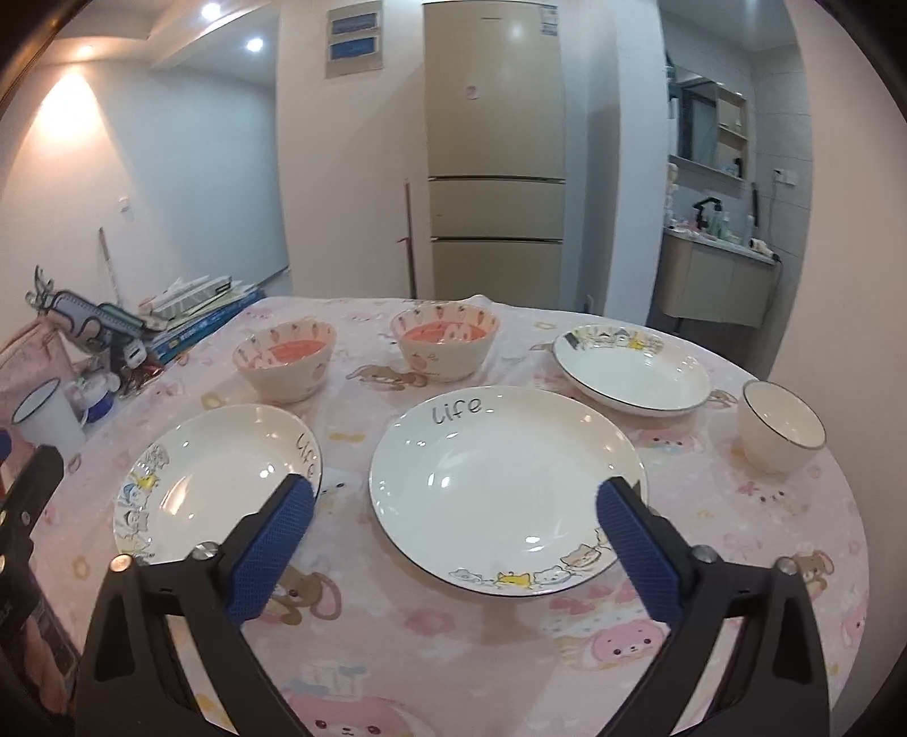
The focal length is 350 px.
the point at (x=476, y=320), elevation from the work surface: 43 mm
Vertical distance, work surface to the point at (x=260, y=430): 15 mm
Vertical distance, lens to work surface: 212 mm
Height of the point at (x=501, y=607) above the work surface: 0 mm
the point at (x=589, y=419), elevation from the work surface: 29 mm
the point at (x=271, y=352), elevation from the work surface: 29 mm
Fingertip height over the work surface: 112 mm
